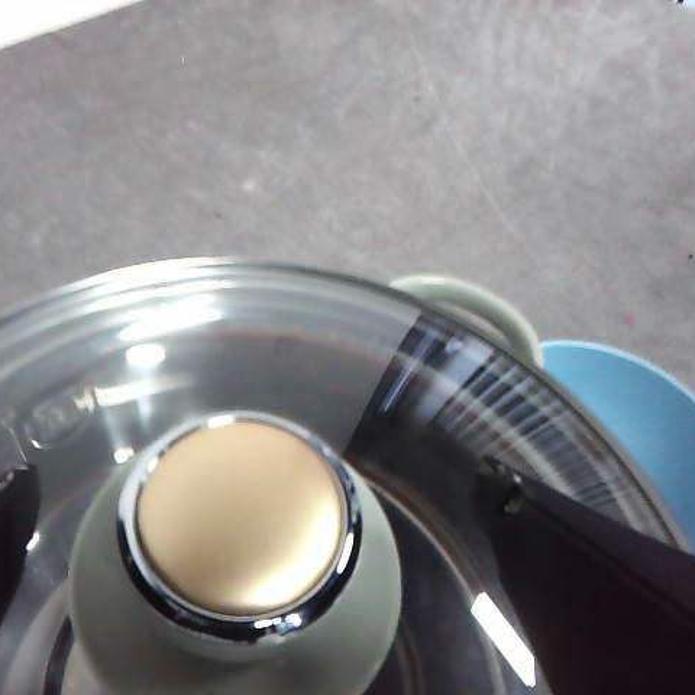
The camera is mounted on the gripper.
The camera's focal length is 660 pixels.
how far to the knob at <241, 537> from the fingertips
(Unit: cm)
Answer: 1.5cm in a straight line.
